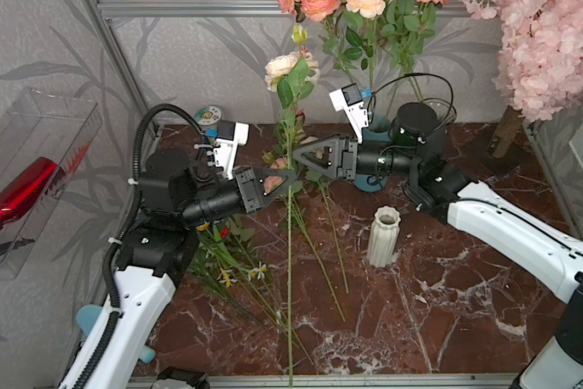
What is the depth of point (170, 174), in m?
0.512
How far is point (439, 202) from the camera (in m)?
0.569
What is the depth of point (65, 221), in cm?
88.5
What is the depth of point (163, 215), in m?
0.536
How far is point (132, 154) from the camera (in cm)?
50.8
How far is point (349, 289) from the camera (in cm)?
90.4
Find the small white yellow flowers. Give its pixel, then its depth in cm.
(223, 278), 85.3 cm
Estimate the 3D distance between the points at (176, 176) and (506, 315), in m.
0.751
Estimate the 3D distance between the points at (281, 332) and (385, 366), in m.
0.223
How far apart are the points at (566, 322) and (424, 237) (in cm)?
53.0
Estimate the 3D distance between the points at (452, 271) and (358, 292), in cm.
22.5
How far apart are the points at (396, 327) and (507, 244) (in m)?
0.426
